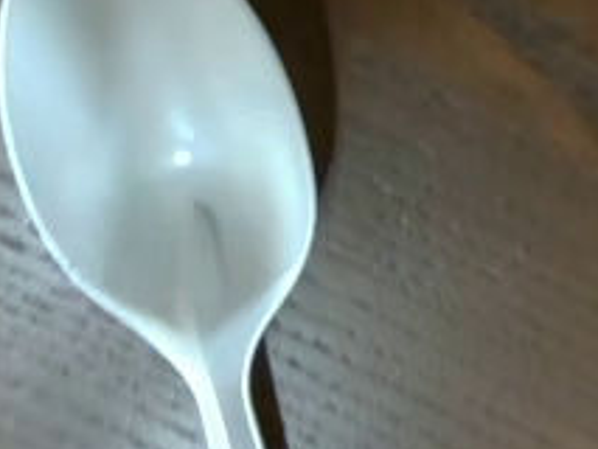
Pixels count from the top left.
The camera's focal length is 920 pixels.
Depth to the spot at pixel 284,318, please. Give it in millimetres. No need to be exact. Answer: Estimated at 137mm.
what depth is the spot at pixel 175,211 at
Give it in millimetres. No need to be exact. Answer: About 124mm from the camera.
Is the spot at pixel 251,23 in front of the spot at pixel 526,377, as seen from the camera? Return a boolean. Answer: True
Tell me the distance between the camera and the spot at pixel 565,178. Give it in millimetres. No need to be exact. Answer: 125mm or so.
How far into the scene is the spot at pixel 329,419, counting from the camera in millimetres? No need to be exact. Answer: 144mm.
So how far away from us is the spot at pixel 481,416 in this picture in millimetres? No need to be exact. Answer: Roughly 142mm from the viewpoint.
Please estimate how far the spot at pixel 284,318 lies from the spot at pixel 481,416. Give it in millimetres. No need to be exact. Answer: Looks like 35mm.
